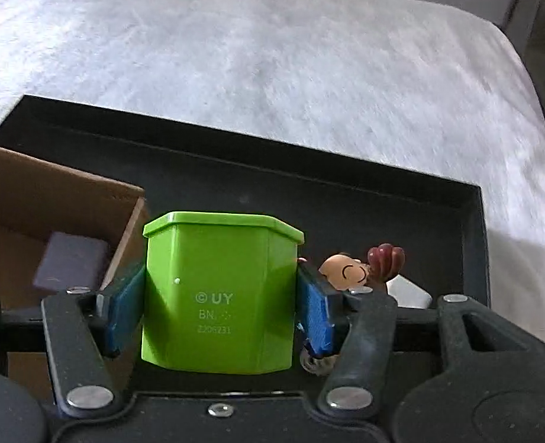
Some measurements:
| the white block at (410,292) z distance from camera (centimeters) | 27.8 |
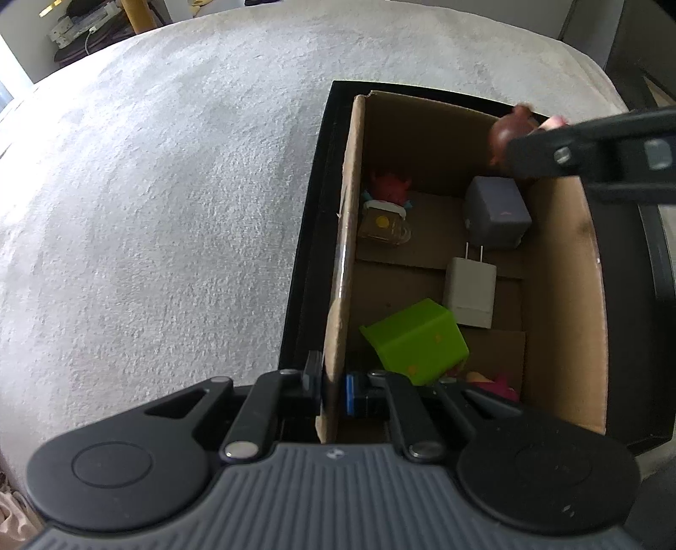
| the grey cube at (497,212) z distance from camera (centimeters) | 18.4 |
